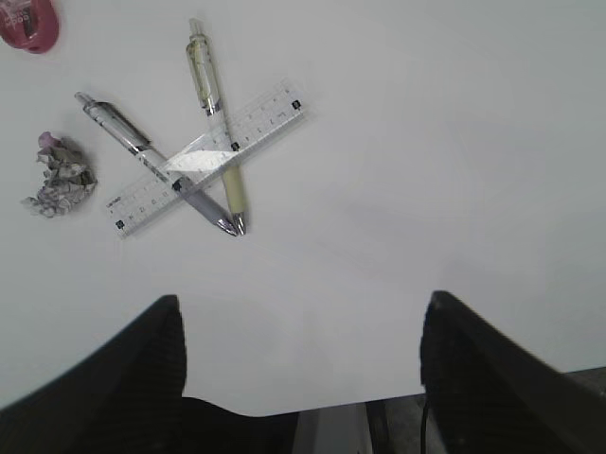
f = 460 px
From where the picture was taken, point (532,310) is about 31 centimeters away.
From where the picture was taken, point (133,275) is about 34 centimeters away.
From where the picture was taken, point (155,61) is about 33 centimeters away.
From where the picture was taken, point (345,125) is about 31 centimeters away.
From where the picture was taken, point (511,380) is about 8 centimeters away.
From where the picture was taken, point (83,17) is about 33 centimeters away.
The depth of point (7,416) is 7 centimeters.
